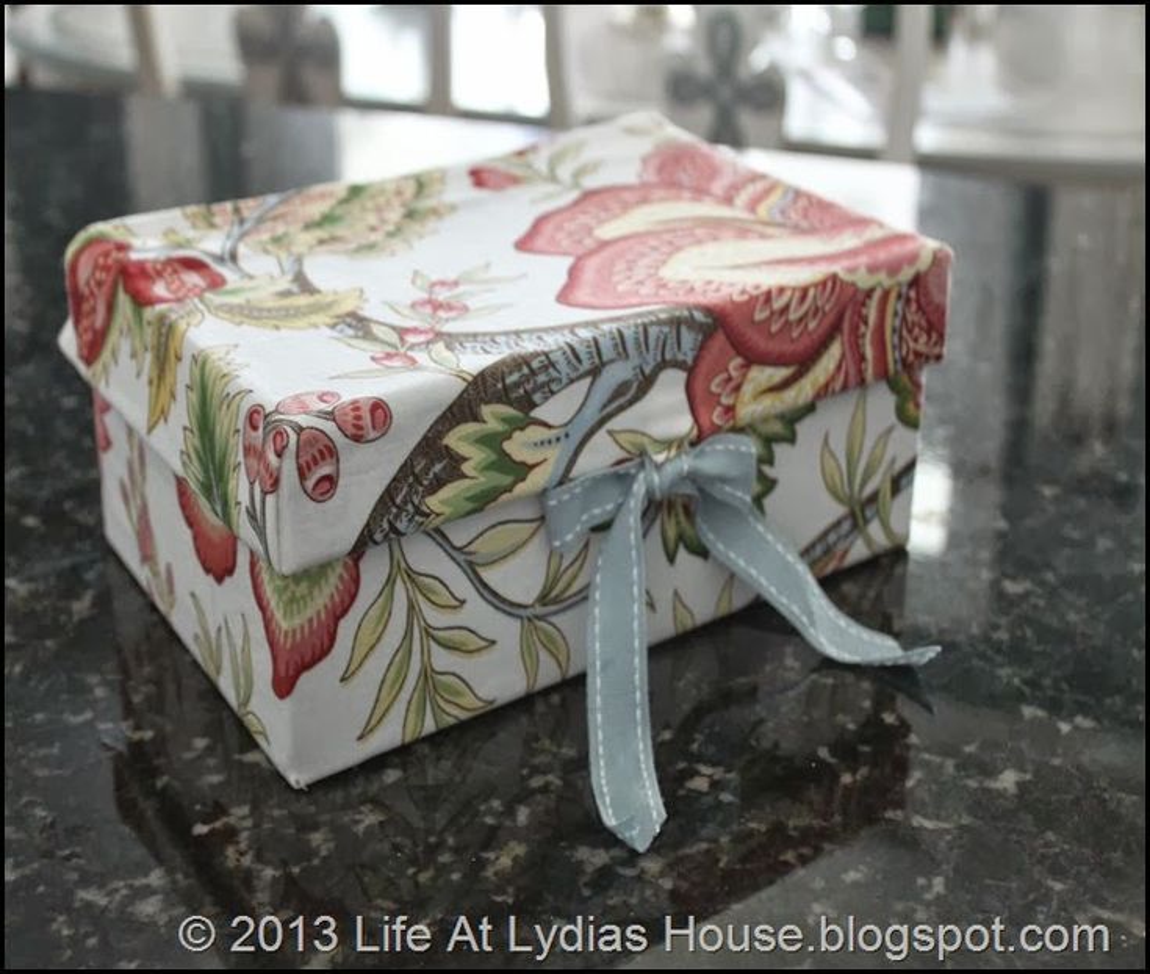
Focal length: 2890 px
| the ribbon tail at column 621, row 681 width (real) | 1.6 cm. |
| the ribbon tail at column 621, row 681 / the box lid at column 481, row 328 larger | The box lid. |
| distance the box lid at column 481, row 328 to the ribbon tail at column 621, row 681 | 10.2 cm. |
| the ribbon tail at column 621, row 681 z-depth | 77.7 cm. |
